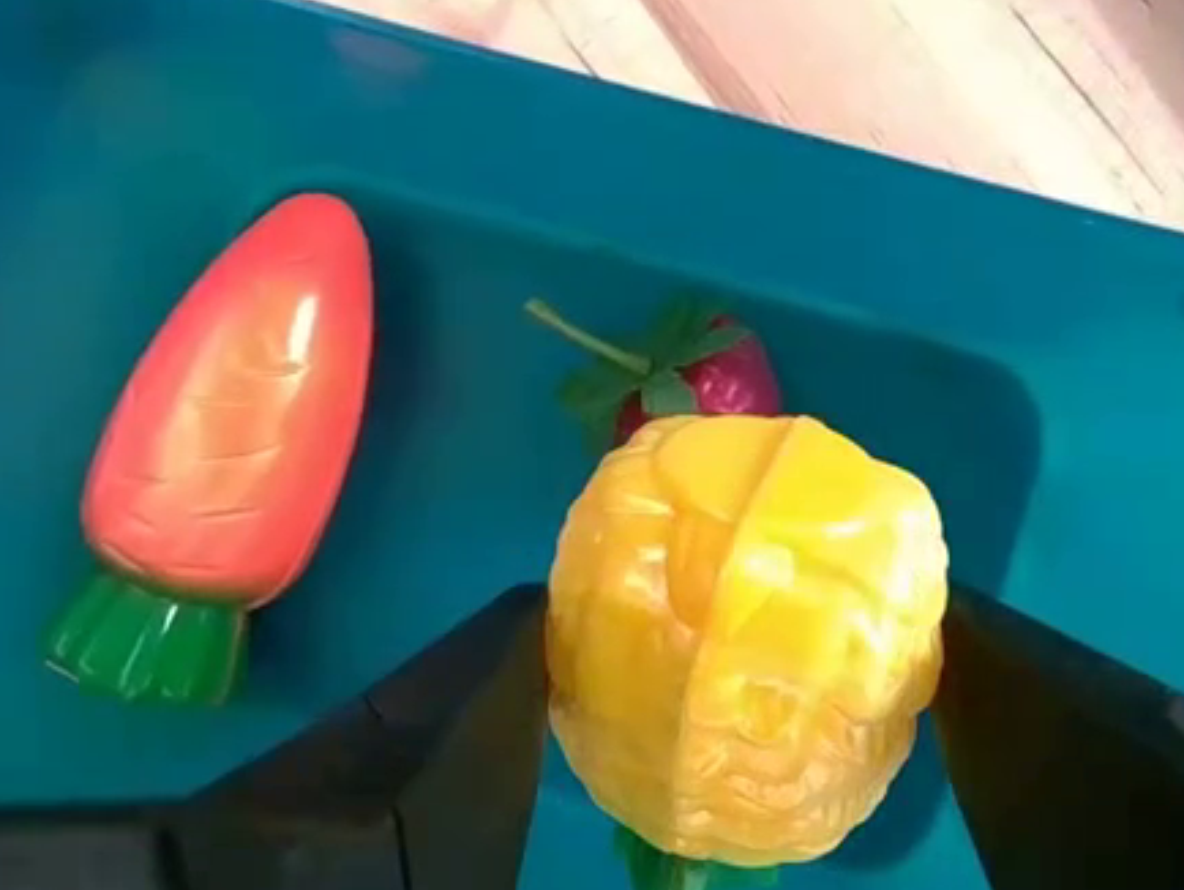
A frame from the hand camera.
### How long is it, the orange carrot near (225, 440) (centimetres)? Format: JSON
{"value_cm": 9.0}

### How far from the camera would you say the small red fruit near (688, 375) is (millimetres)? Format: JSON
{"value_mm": 139}

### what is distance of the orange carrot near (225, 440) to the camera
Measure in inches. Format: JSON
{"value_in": 5.6}

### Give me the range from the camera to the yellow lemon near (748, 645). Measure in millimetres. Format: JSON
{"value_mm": 87}

